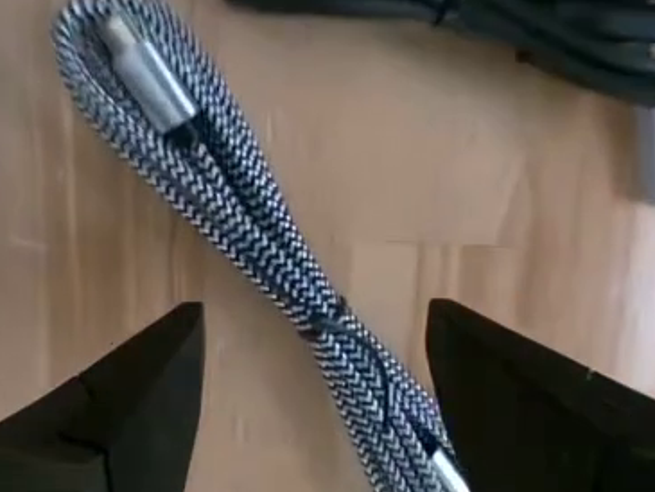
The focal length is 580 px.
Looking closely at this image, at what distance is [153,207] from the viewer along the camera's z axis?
0.128 m

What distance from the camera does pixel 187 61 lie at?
0.392 ft

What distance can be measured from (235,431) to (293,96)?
0.266ft

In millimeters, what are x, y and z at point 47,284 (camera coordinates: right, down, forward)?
(-63, 9, 125)

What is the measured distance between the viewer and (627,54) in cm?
13.8

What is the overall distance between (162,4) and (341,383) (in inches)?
3.71

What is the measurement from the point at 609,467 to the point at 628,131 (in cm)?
11.7

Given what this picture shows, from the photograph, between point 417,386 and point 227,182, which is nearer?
point 227,182

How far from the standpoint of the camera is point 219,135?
123 millimetres

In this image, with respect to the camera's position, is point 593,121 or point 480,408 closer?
point 480,408

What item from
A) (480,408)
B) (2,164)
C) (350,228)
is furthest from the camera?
(350,228)

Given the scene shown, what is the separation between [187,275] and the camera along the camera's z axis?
5.20 inches

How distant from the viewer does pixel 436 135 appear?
0.142 m

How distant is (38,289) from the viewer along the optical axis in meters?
0.124

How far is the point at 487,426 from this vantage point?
0.085 m

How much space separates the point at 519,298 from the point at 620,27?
0.221ft

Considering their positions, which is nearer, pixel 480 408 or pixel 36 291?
pixel 480 408

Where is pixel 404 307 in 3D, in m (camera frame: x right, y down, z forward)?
(0.019, 0.015, 0.146)

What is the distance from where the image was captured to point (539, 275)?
0.506 feet

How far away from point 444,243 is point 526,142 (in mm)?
32

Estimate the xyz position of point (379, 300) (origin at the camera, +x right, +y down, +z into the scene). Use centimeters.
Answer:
(1.2, 1.3, 14.4)

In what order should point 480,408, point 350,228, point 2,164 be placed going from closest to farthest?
point 480,408, point 2,164, point 350,228

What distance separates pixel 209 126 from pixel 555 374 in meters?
0.081
